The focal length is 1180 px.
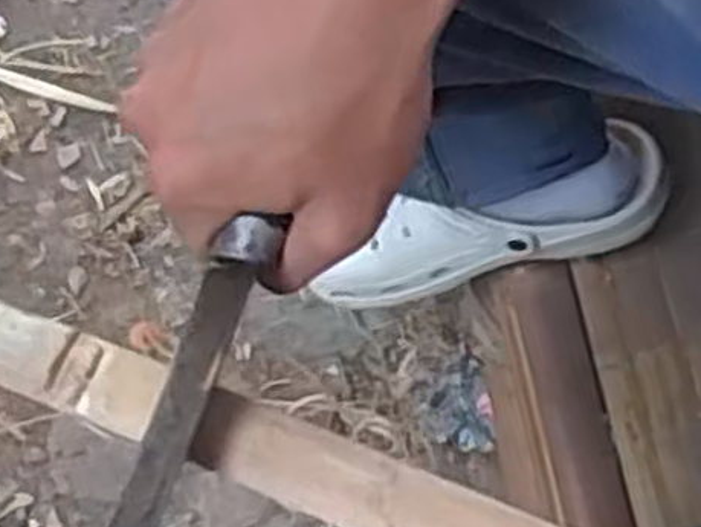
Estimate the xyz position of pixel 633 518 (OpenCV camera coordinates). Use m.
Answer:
(0.187, 0.169, 0.779)

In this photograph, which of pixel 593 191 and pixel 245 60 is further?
pixel 593 191

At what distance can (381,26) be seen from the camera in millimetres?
314

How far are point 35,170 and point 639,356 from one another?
0.59m

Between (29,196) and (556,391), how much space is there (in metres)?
0.55

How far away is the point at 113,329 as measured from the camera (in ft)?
3.51

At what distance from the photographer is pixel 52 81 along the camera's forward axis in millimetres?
1126

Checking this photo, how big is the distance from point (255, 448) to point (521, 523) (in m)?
0.08

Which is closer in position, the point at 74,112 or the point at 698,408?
the point at 698,408

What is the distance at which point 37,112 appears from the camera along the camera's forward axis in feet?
3.67

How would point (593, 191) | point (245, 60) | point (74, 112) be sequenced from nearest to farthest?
point (245, 60), point (593, 191), point (74, 112)

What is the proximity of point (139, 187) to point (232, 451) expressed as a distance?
0.78 m

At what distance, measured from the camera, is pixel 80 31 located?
1.14 metres

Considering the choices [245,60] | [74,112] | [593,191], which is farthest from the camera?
[74,112]

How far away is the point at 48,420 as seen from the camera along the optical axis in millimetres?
1056

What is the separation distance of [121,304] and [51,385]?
72.9 centimetres

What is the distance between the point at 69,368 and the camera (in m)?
0.35

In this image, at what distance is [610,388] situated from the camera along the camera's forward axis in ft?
2.67

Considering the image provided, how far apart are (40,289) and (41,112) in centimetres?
17.3

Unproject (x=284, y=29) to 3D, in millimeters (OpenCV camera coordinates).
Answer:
(-17, -62, 313)

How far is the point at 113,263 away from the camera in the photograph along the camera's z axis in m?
1.09

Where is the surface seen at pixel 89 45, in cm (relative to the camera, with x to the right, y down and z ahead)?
(-25.1, -21.0, 113.6)
